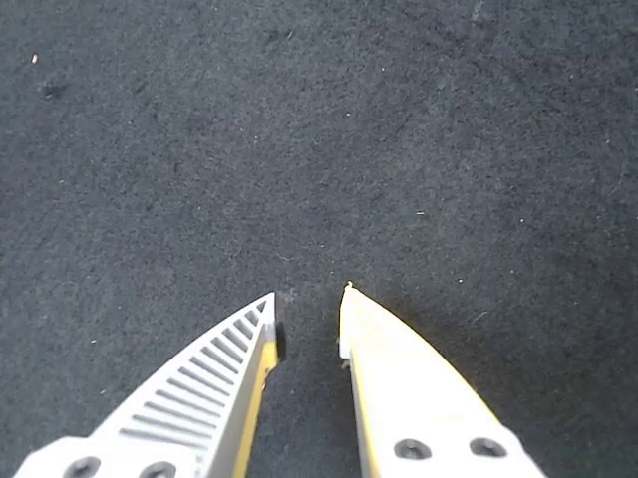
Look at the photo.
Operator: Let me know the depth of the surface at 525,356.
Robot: The depth is 14.4 cm.
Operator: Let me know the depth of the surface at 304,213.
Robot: The depth is 15.5 cm.
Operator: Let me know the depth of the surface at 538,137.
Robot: The depth is 15.6 cm.
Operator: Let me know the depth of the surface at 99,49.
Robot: The depth is 16.9 cm.
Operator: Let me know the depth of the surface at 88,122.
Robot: The depth is 16.5 cm.
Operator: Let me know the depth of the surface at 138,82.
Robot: The depth is 16.7 cm.
